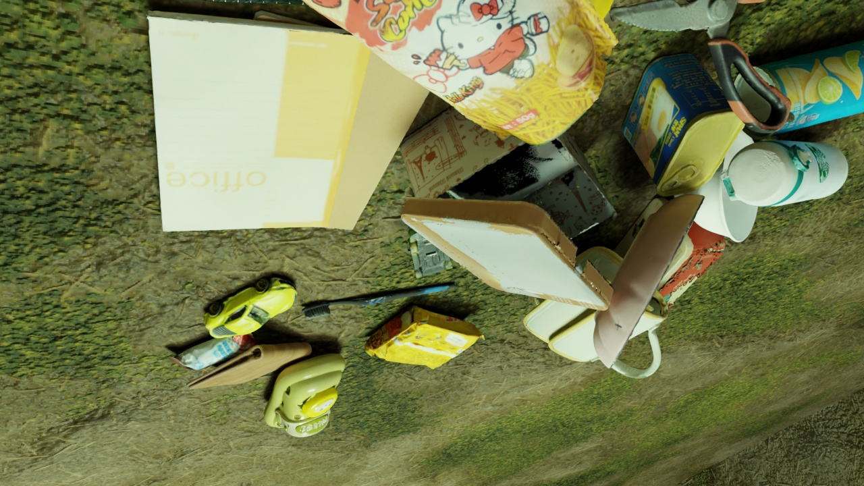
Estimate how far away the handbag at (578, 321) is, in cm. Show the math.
Endpoints: (550, 300), (639, 379)
Actual size ≈ 14.9 cm
Size in the image = sqrt((639 - 550)^2 + (379 - 300)^2) = 119 px
Focal length ≈ 620 px
Distance from the camera = focal length * actual size / size in the image = 620 * 14.9 / 119 = 77.6 cm
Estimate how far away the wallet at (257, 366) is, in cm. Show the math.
Endpoints: (190, 389), (304, 342)
Actual size ≈ 14.8 cm
Size in the image = sqrt((304 - 190)^2 + (389 - 342)^2) = 123 px
Distance from the camera = focal length * actual size / size in the image = 620 * 14.8 / 123 = 74.6 cm
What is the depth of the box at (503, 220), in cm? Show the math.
Endpoints: (402, 211), (613, 209)
Actual size ≈ 18.6 cm
Size in the image = sqrt((613 - 402)^2 + (211 - 209)^2) = 211 px
Distance from the camera = focal length * actual size / size in the image = 620 * 18.6 / 211 = 54.7 cm
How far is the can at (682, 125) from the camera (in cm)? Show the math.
Endpoints: (644, 72), (712, 176)
Actual size ≈ 11.3 cm
Size in the image = sqrt((712 - 644)^2 + (176 - 72)^2) = 124 px
Distance from the camera = focal length * actual size / size in the image = 620 * 11.3 / 124 = 56.5 cm
